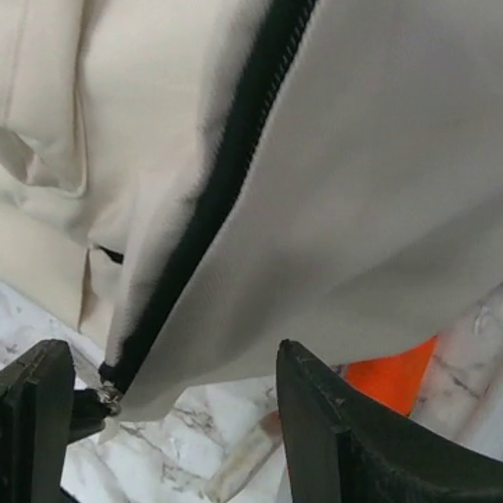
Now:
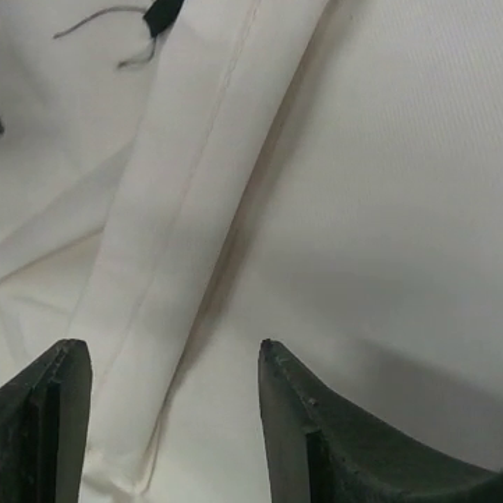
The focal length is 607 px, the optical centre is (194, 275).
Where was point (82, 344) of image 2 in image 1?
on the gripper
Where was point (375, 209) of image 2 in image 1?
out of view
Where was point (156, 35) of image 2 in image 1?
out of view
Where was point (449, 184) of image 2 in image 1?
out of view
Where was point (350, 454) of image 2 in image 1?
on the gripper
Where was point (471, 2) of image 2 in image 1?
out of view
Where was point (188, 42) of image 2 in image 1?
out of view
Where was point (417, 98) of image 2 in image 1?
out of view
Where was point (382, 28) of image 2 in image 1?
out of view
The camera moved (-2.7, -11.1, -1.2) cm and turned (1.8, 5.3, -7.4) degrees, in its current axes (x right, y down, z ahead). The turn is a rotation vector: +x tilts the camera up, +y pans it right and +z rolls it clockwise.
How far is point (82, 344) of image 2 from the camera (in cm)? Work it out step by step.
Same point in image 1: it moves with the camera, so can't triangulate
Depth by eye ~ 14.1 cm
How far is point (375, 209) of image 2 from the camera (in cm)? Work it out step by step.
Same point in image 1: out of view, so can't triangulate
Depth by eye ~ 17.1 cm
